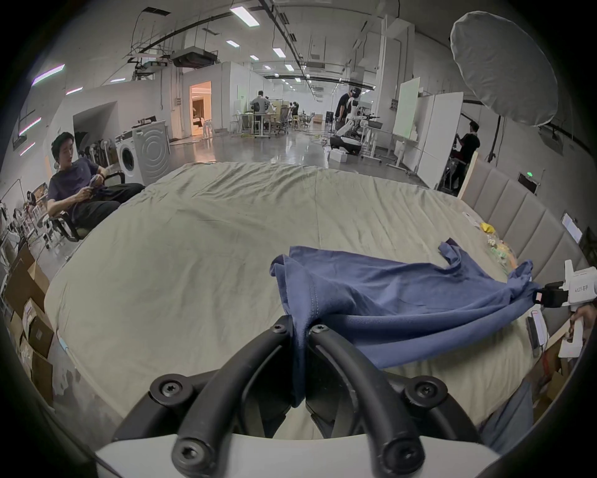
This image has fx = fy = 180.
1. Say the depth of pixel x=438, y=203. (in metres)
0.77
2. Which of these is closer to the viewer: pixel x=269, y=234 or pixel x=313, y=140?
pixel x=269, y=234
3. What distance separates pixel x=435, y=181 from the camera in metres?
2.19
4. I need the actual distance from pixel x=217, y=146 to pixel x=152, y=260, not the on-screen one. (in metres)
4.66
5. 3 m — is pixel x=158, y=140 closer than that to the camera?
Yes
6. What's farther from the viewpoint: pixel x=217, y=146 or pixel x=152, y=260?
pixel x=217, y=146
